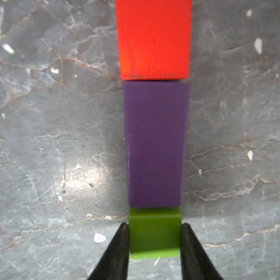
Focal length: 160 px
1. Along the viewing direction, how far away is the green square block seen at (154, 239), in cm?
I'd say 8.5 centimeters.
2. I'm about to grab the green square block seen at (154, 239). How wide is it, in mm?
That'd be about 28 millimeters.
